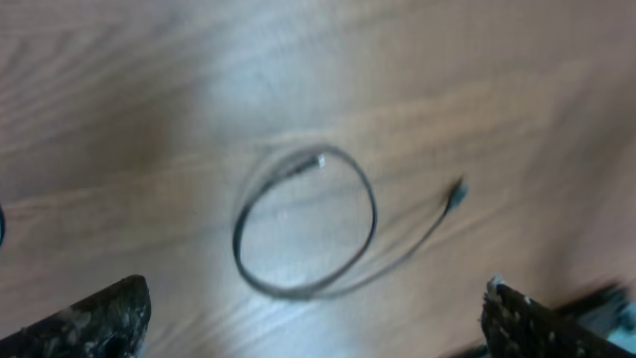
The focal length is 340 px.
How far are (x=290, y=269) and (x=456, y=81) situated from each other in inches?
11.03

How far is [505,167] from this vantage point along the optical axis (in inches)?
16.90

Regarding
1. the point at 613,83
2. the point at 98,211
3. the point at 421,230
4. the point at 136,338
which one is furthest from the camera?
the point at 613,83

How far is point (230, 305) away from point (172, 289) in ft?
0.205

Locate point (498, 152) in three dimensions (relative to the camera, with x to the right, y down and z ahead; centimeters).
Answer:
(22.3, -3.3, 42.1)

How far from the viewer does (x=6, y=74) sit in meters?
0.269

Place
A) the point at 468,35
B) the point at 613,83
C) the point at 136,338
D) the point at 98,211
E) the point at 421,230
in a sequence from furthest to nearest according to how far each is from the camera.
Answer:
the point at 613,83
the point at 421,230
the point at 468,35
the point at 98,211
the point at 136,338

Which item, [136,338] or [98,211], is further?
[98,211]

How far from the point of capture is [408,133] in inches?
14.95

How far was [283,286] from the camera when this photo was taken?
1.256ft

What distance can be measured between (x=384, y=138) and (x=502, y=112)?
15.8 centimetres

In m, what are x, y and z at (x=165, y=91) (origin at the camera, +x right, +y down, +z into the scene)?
(-0.135, -0.077, 0.302)

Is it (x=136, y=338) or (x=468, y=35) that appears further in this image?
(x=468, y=35)

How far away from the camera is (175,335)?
361mm

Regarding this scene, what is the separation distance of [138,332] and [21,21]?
297 mm

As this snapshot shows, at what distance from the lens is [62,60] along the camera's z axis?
27.6 centimetres

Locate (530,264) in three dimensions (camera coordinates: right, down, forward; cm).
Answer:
(30.5, 12.3, 48.5)

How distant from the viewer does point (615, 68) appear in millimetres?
441

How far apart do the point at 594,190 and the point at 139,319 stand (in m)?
0.594

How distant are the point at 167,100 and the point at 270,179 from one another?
0.391ft

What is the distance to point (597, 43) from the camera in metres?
0.423

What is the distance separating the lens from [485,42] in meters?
0.379
